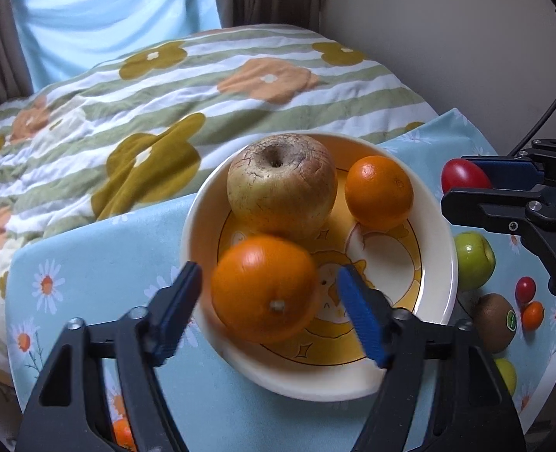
Input: What's the camera depth reading for the bowl at 202,223 (centimeters)?
Output: 15.2
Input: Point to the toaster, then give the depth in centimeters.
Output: Not in the image
Input: What's the distance from my viewpoint to the wrinkled yellow-brown apple at 281,187 (centimeters)?
Output: 12.5
